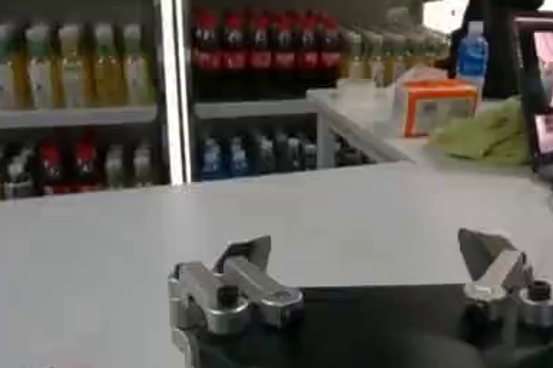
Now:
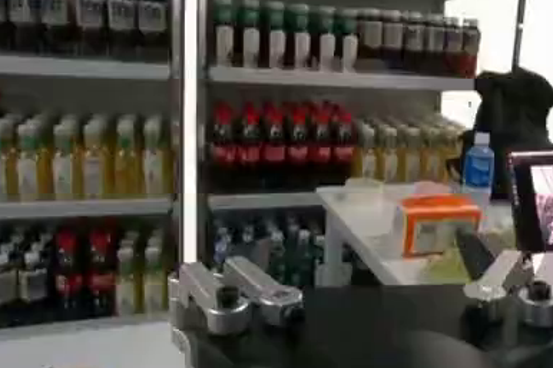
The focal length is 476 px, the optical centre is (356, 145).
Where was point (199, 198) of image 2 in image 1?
[186, 108]
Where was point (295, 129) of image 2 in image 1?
[281, 35]
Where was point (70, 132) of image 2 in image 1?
[44, 37]
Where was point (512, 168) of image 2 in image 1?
[516, 32]
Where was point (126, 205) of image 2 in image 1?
[111, 114]
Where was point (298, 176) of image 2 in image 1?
[286, 84]
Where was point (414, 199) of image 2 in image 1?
[414, 82]
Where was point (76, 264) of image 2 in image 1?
[63, 175]
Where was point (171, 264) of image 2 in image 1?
[161, 174]
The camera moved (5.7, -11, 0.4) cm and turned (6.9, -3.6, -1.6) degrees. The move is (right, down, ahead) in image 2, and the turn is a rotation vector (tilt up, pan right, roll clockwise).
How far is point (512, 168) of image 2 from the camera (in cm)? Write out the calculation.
Match in image 1: (516, 32)
Lens distortion: small
Corrected for the turn = (516, 32) rotated by (-6.9, 3.6, 1.6) degrees = (549, 94)
Disparity in y = 94 - 168 = -74 px
Pixels from centre = 94 - 145 = -51 px
Depth = (focal length × move down - pixels from centre × move ahead) / disparity = (476 × (-11) - (-51) × 0.4) / (-74) = (-5236 - (-20.4)) / (-74) = -5215.6 / (-74) = 70.5 cm
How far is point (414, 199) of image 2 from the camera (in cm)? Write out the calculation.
Match in image 1: (414, 82)
Lens distortion: small
Corrected for the turn = (414, 82) rotated by (-6.9, 3.6, 1.6) degrees = (445, 141)
Disparity in y = 141 - 199 = -58 px
Pixels from centre = 141 - 145 = -4 px
Depth = (focal length × move down - pixels from centre × move ahead) / disparity = (476 × (-11) - (-4) × 0.4) / (-58) = (-5236 - (-1.6)) / (-58) = -5234.4 / (-58) = 90.2 cm
